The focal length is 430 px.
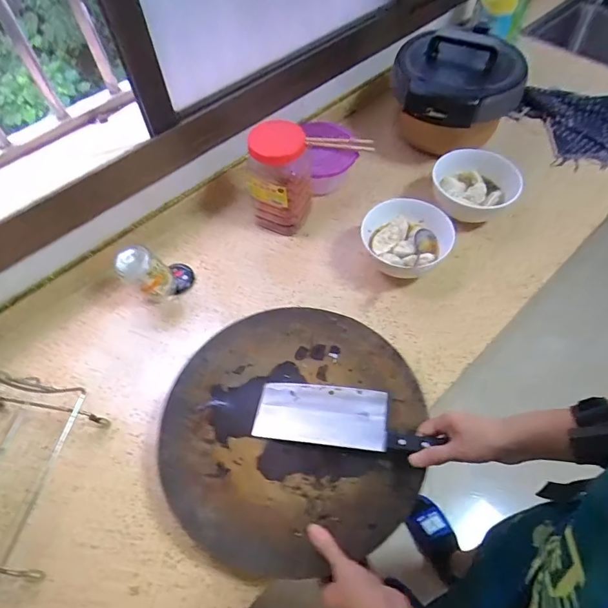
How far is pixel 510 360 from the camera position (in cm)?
175.5

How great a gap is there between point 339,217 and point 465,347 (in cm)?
35.9

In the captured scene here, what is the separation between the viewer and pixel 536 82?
1.11 metres

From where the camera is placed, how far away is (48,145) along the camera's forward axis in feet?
2.99

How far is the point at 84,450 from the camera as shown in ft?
2.10

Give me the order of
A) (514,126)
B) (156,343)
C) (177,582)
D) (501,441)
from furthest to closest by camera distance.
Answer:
(514,126) → (156,343) → (177,582) → (501,441)

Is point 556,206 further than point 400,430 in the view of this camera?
Yes

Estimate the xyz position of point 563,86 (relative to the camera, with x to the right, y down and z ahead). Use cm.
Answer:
(68.2, -57.2, 113.6)

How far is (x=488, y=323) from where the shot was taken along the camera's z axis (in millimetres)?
739

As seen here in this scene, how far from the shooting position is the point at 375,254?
75.0 cm

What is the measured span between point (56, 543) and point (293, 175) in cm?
68.0

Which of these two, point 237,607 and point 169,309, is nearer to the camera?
point 237,607

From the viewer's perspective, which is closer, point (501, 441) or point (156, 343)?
point (501, 441)

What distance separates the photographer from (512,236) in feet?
2.80

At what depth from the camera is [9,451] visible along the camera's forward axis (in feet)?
2.12

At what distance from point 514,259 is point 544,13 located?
1025 mm

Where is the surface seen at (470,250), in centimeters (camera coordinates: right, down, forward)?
(31.7, -10.3, 82.4)

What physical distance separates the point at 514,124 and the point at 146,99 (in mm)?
821

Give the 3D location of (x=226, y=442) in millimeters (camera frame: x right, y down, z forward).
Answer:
(-106, 191, 594)

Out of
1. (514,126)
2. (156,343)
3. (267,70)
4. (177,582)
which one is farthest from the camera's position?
(514,126)

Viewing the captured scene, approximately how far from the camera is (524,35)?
4.129ft

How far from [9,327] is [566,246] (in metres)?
1.02

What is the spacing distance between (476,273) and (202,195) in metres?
0.56
